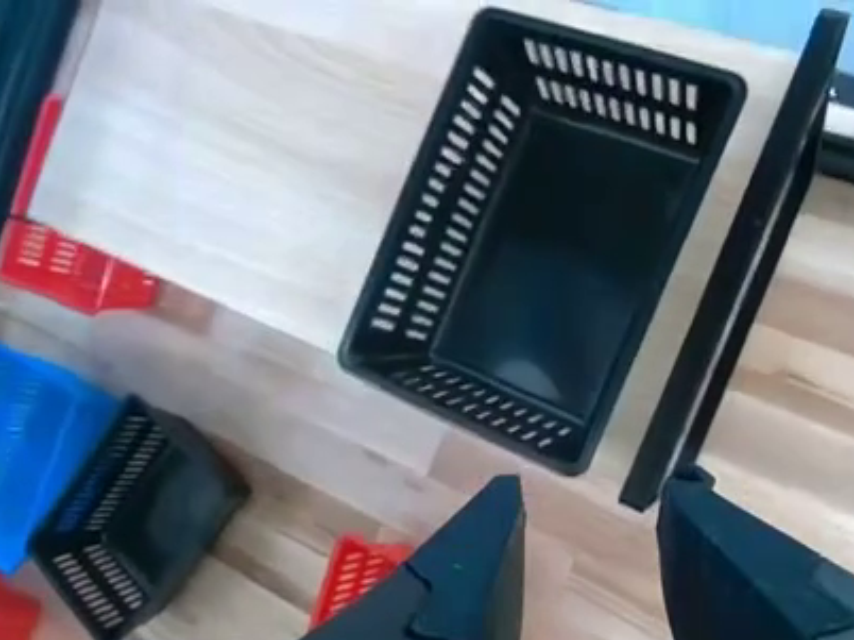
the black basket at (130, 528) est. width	0.160 m
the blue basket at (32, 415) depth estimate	0.559 m
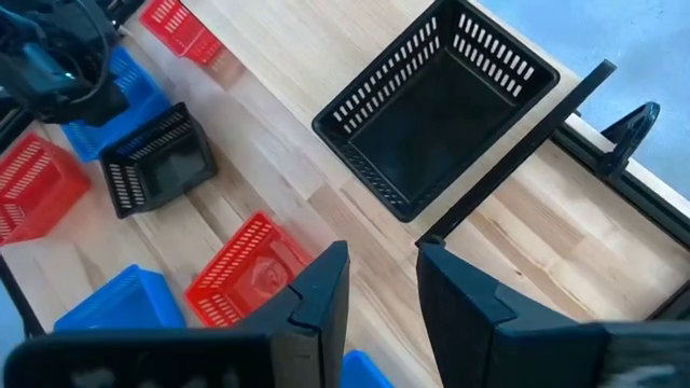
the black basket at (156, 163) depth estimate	0.549 m
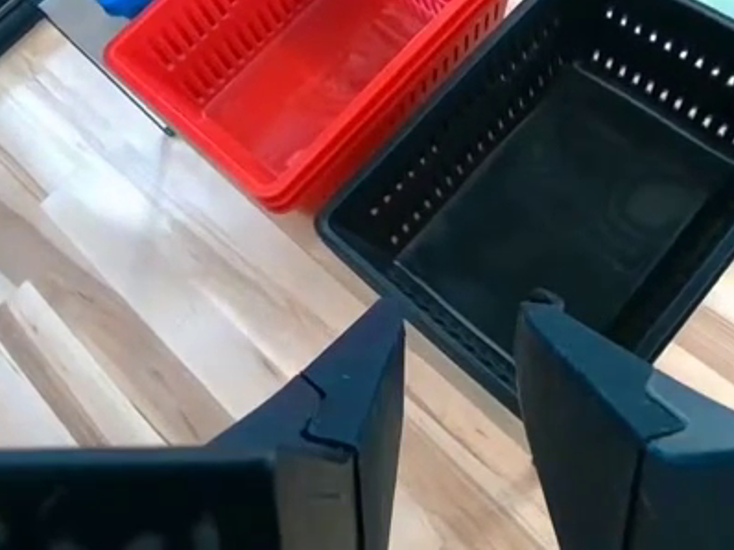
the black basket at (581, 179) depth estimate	0.257 m
